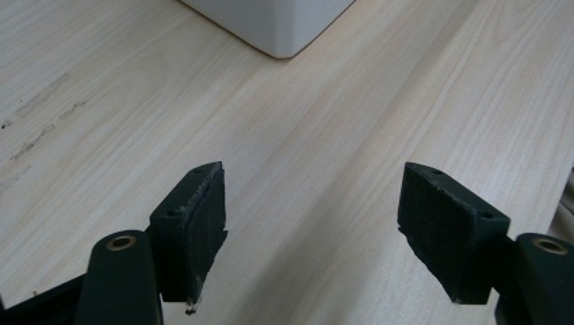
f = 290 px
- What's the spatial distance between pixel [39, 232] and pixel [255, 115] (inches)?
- 5.3 in.
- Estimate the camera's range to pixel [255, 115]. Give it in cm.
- 18.3 cm.
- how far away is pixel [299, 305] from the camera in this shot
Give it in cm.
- 14.3 cm.
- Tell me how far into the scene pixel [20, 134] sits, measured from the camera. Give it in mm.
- 179 mm.
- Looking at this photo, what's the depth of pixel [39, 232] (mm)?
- 157 mm.
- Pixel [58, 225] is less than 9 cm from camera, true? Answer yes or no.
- No.
